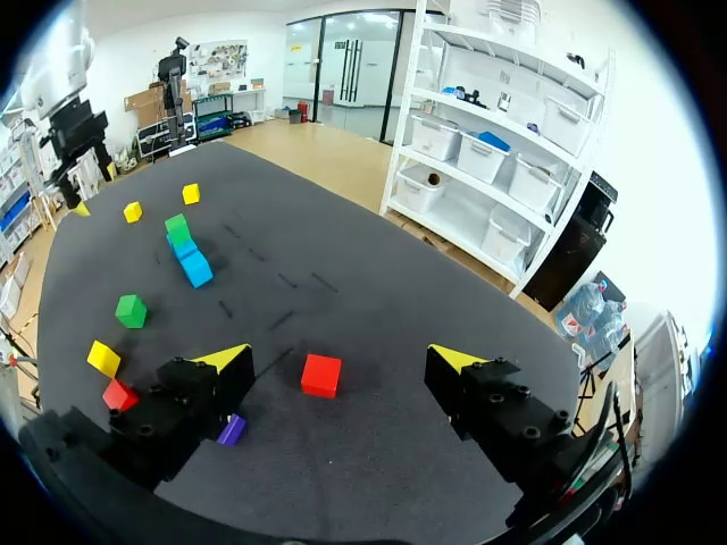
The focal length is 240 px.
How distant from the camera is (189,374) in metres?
0.066

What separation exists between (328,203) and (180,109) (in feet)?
7.620

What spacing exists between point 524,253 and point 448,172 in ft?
2.635

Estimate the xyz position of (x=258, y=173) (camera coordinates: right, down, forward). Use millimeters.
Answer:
(-212, -215, 509)

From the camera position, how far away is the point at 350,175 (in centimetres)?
213.6

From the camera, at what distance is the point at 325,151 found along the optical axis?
2.516 m

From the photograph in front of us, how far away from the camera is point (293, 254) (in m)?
0.329

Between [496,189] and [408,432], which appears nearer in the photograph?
[408,432]

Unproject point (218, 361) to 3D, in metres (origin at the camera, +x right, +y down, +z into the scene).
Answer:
(-0.052, 0.039, 0.081)

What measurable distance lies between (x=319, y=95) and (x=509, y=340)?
4.016m

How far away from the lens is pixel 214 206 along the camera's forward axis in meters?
0.399

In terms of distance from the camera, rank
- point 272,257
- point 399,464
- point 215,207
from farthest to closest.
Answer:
point 215,207 > point 272,257 > point 399,464

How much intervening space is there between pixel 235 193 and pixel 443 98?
1.210 meters

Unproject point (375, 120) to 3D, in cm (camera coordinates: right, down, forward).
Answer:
(37.3, -199.0, 288.7)

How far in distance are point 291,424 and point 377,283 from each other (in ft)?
0.653

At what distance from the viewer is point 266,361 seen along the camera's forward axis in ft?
0.714

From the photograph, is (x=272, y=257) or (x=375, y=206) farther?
(x=375, y=206)

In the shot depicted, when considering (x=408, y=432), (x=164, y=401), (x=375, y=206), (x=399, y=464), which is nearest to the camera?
(x=164, y=401)

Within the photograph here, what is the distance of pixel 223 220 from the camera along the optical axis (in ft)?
1.212

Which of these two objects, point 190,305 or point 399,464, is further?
point 190,305

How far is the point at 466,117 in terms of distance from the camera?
1288 millimetres

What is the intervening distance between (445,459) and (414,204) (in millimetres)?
1507

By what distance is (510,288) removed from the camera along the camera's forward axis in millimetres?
1327
